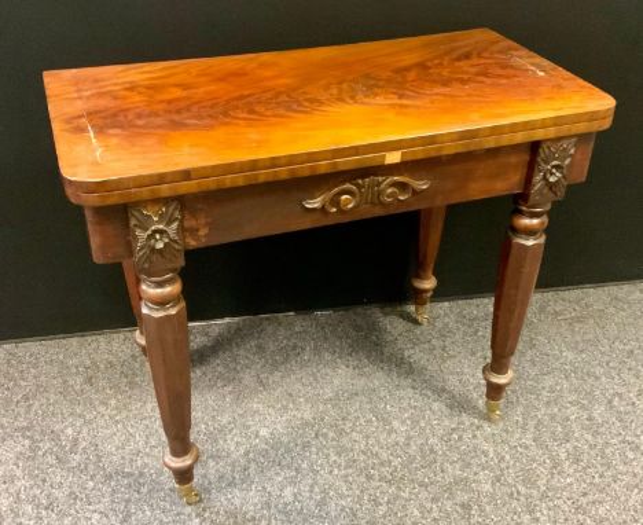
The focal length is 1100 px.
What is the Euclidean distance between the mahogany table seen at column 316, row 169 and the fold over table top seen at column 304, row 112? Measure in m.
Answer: Around 0.142 metres.
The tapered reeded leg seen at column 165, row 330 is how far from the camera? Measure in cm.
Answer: Close to 181.0 centimetres.
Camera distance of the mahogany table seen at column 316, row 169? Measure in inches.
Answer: Roughly 67.9 inches from the viewpoint.
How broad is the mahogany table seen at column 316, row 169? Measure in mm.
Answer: roughly 890 millimetres
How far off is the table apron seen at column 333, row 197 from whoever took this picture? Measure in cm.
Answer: Around 179.9 centimetres.
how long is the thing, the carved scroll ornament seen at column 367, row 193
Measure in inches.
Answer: About 8.4 inches, I think.
